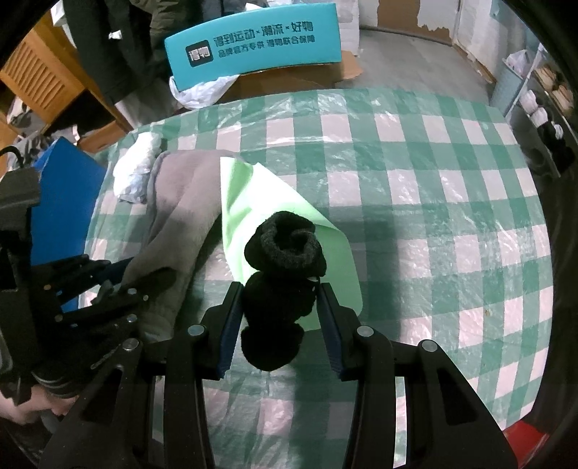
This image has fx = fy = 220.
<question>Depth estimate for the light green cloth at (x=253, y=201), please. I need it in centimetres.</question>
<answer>20.7</answer>
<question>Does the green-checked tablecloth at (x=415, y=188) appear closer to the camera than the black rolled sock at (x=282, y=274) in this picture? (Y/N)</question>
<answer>N</answer>
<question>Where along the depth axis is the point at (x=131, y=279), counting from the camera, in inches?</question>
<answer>5.7</answer>
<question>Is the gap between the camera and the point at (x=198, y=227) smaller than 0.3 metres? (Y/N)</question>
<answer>Y</answer>
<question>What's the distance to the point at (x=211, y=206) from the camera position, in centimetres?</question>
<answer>19.5</answer>
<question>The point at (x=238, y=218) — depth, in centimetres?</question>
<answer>20.3</answer>
